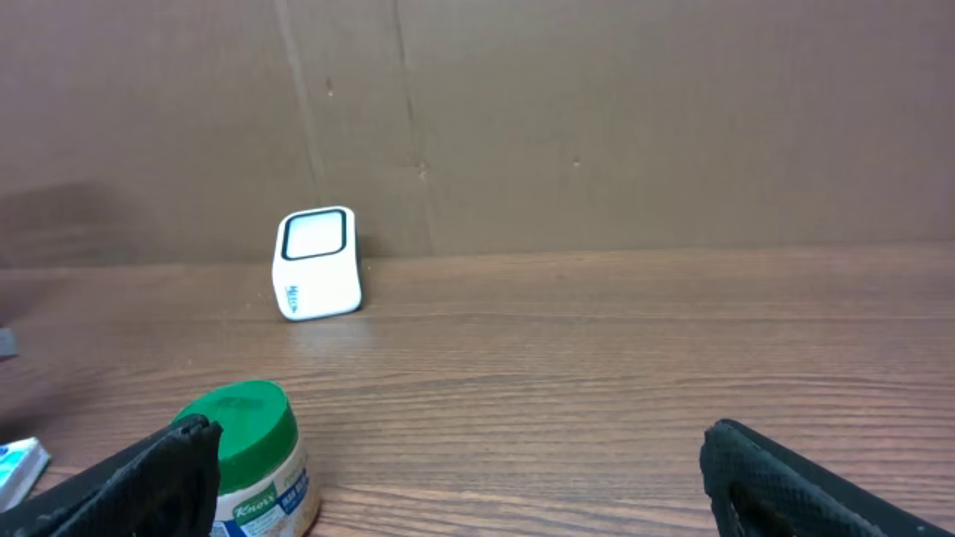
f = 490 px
The left-right offset of the jar with respect to the end effector is 4.4 inches to the left.
From the viewpoint of this photo, the jar is 10.1 inches away.
For the arm to point straight at the jar, its up/down shift in the gripper's own frame is 5.9 inches down.
